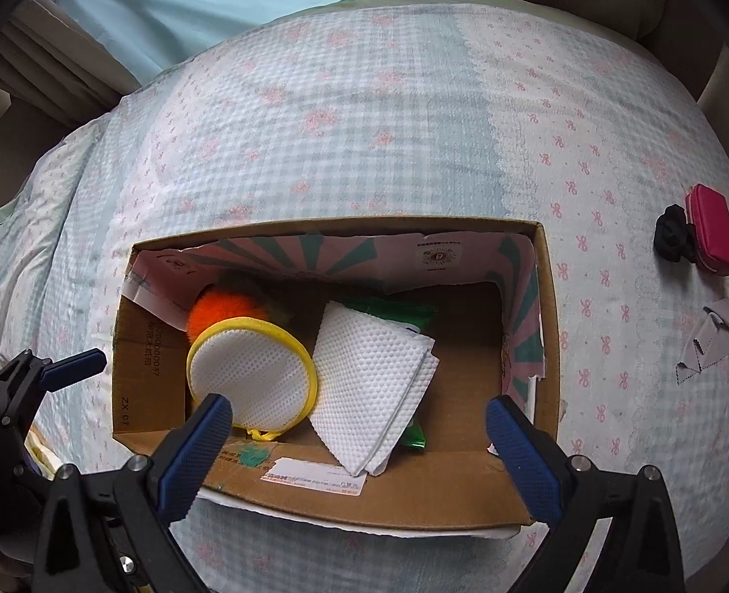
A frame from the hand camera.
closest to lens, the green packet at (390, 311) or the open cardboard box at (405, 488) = The open cardboard box
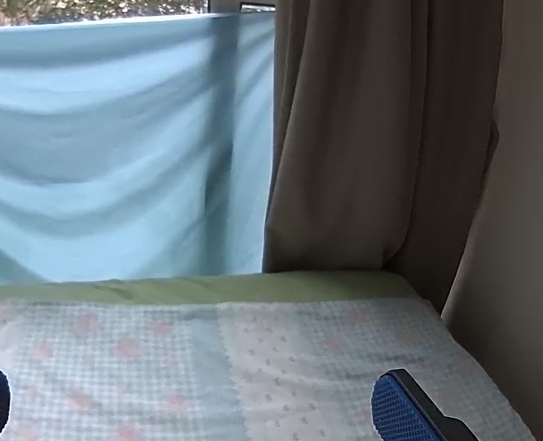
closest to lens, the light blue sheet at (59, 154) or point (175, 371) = Point (175, 371)
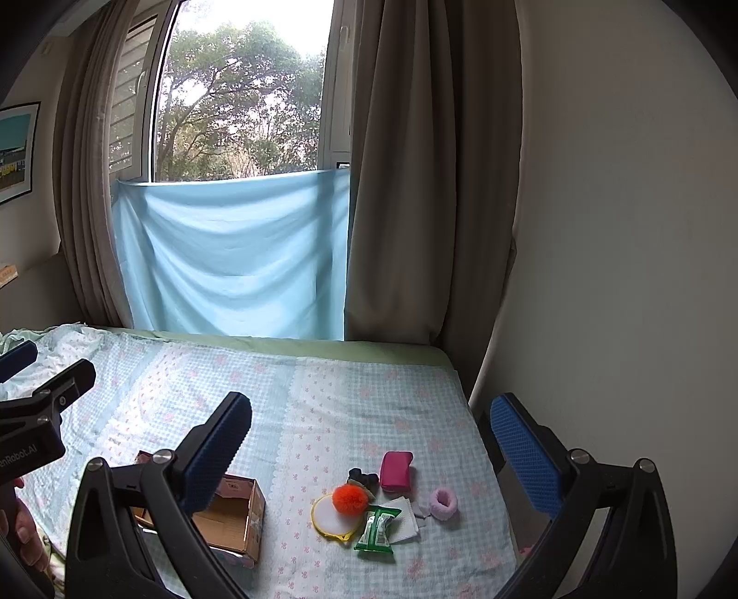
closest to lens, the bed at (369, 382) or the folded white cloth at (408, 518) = The folded white cloth
